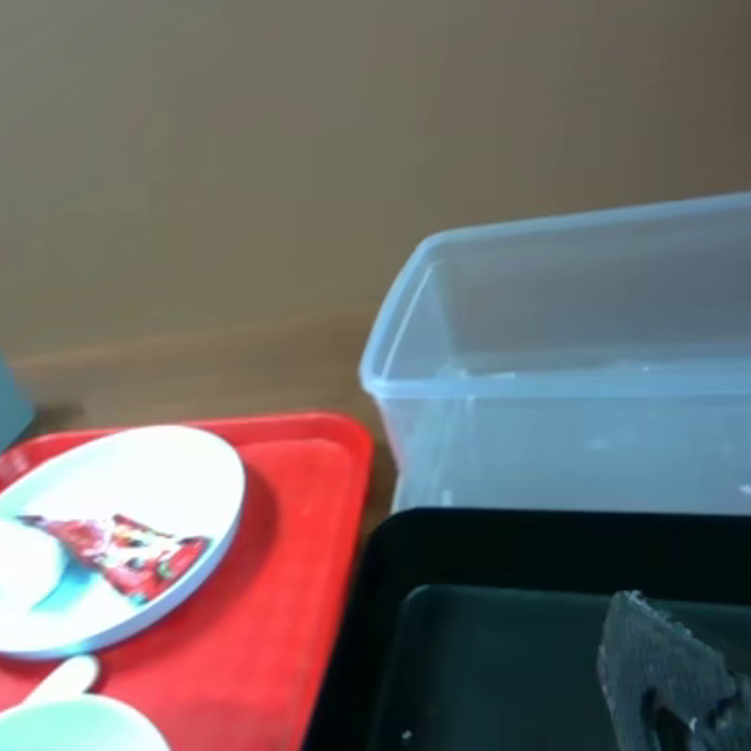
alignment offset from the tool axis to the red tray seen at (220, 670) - left 0.03 m, down 0.18 m
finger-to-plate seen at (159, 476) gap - 0.36 m
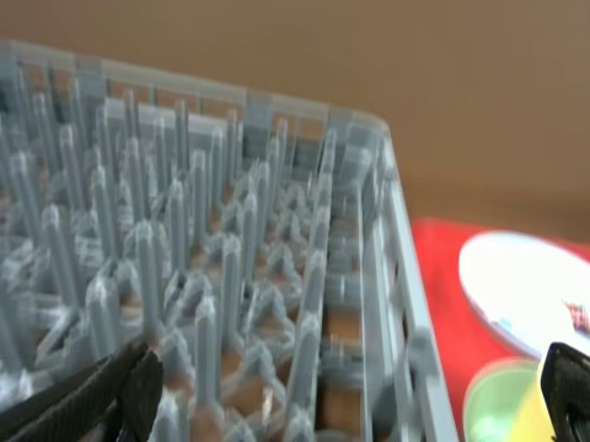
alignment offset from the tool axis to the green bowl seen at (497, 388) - right 0.10 m, down 0.15 m
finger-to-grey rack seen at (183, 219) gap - 0.24 m
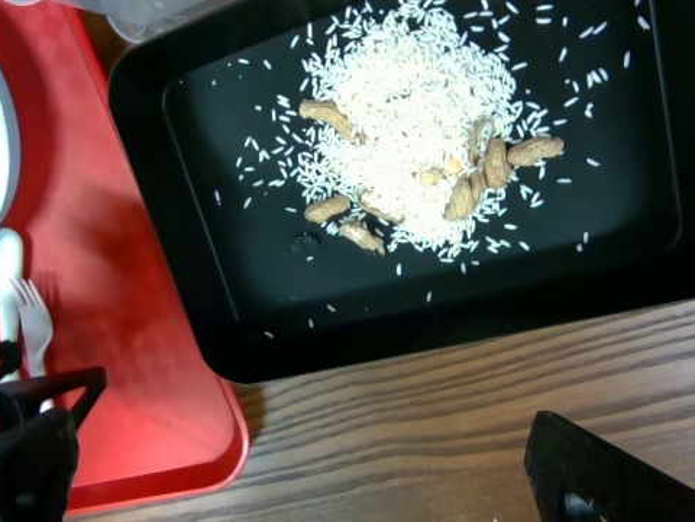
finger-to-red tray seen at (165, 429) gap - 0.27 m
